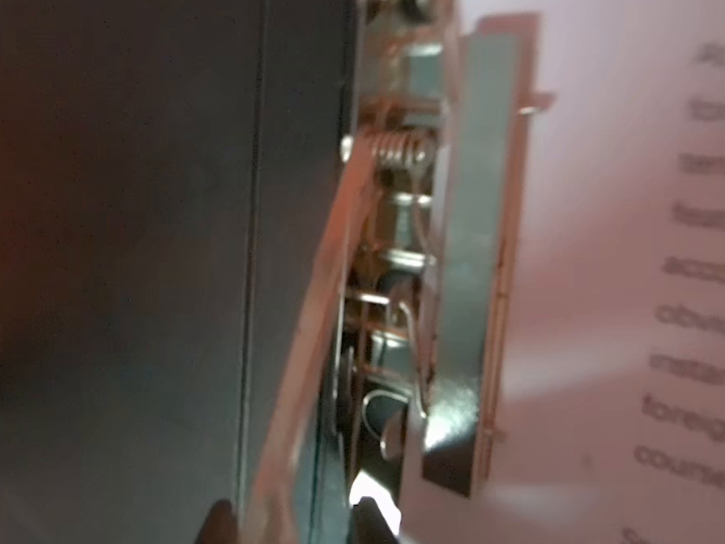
nearer the camera, the spot at (157, 291) or the spot at (460, 362):
spot at (460, 362)
camera distance difference the spot at (27, 334) vs the spot at (387, 8) (centimetres):
5.8
camera proximity the spot at (141, 141) vs the spot at (516, 113):
spot at (516, 113)
the spot at (266, 329) depth (from camera) (centimetres):
11.6
measured distance the spot at (27, 334) to the spot at (460, 362) (centimetres):
12.8
3D distance between the spot at (516, 113) and the spot at (266, 329) (centimetres):
6.3
